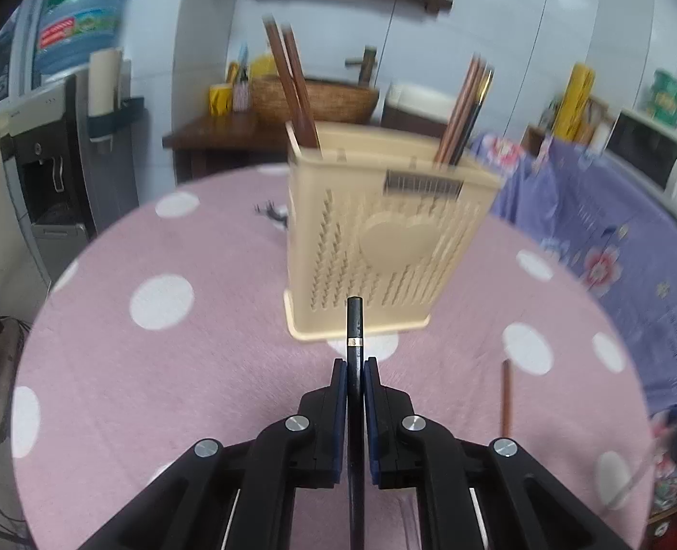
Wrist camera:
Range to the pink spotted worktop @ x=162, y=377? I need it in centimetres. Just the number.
18.8

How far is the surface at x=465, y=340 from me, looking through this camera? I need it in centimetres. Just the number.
26.2

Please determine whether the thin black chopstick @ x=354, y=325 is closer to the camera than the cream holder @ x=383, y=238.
yep

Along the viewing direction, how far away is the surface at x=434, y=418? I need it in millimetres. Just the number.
197

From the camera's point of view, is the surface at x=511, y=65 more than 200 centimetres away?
nope

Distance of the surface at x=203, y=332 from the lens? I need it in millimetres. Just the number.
227

